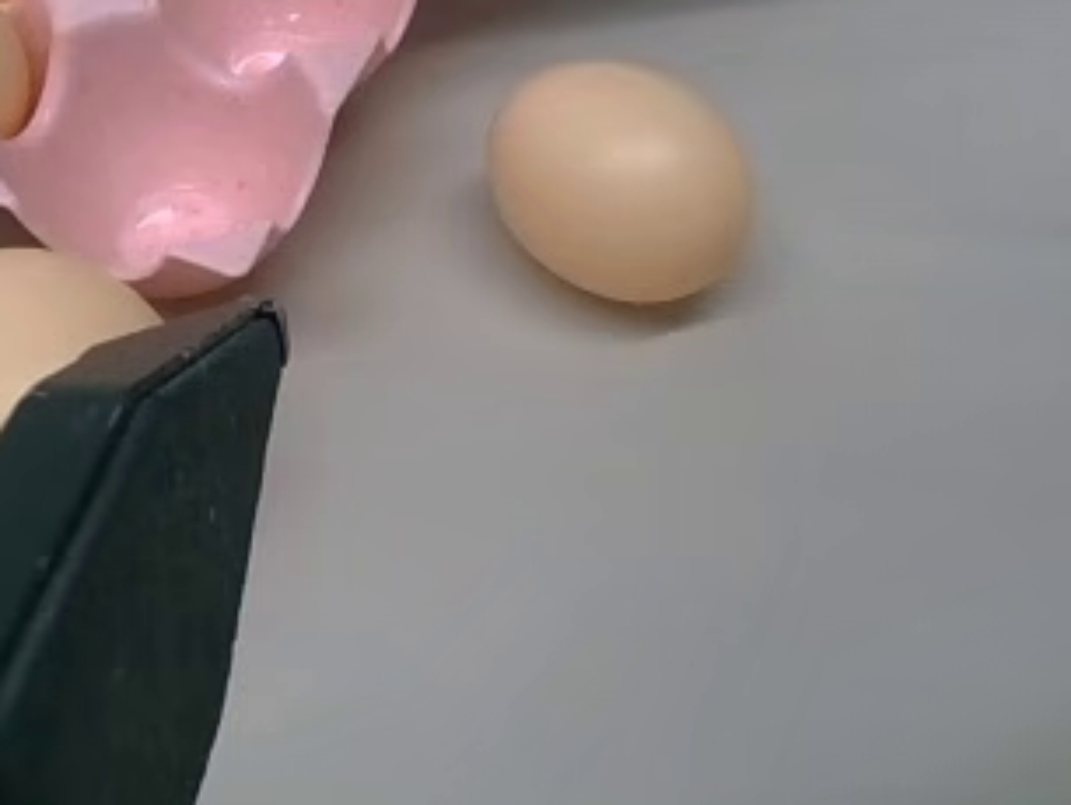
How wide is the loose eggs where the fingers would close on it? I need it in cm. 4.4 centimeters
